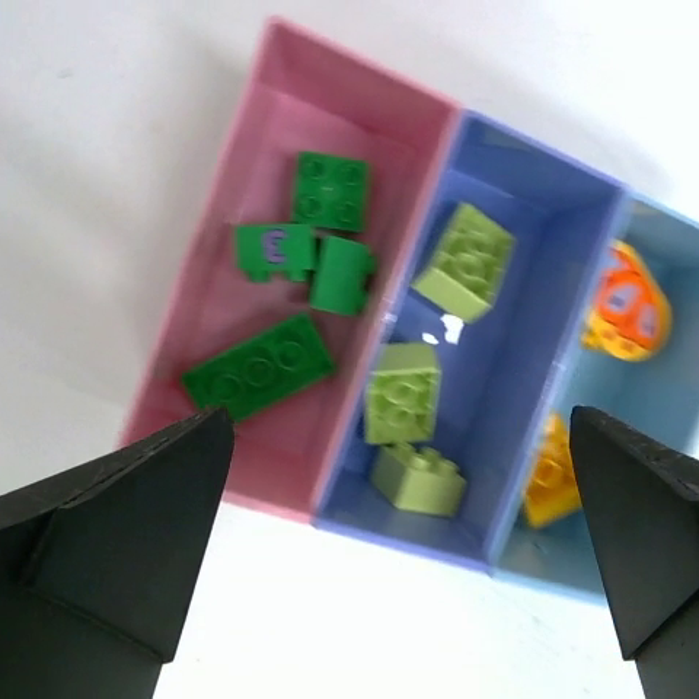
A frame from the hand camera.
<question>Does dragging the light green brick at <462, 280> leftward take it away from the middle of the image?</question>
<answer>No</answer>
<question>Shove the light green brick at <462, 280> toward the pale yellow-and-orange lego at <629, 319>: does it go left or right in this picture?</question>
<answer>Right</answer>
